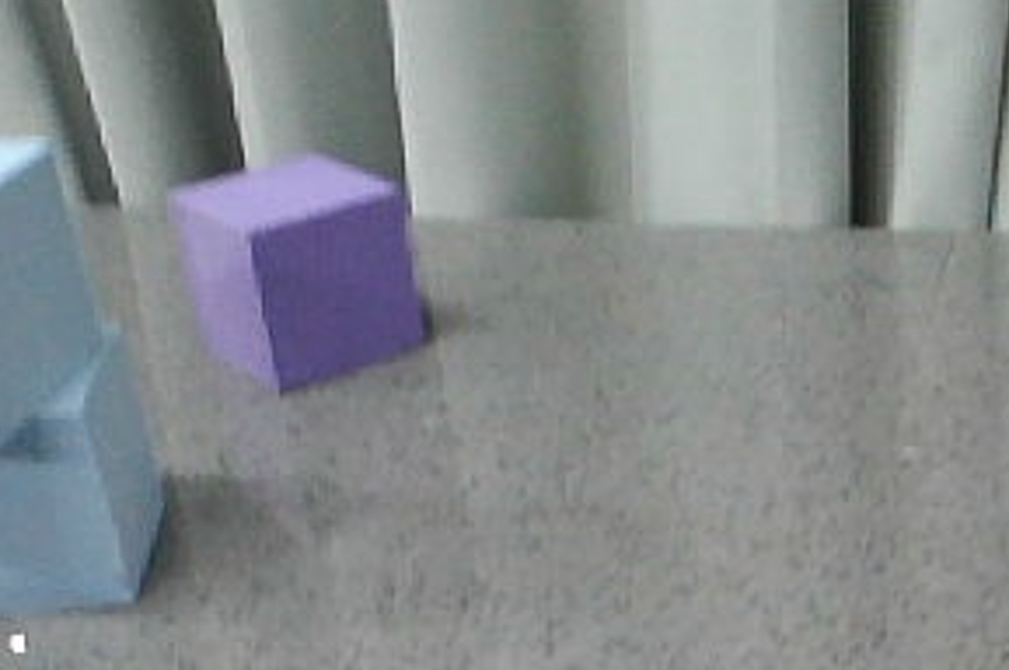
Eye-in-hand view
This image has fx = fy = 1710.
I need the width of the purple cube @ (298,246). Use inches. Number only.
3.2
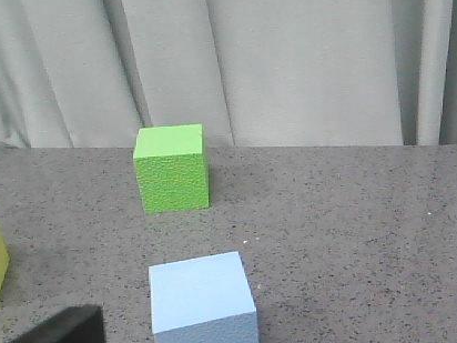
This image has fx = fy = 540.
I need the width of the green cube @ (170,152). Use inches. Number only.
2.6
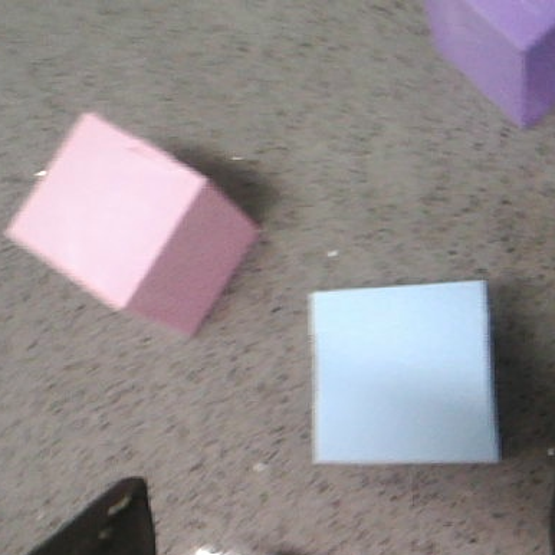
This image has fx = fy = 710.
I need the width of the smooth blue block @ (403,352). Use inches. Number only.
2.3
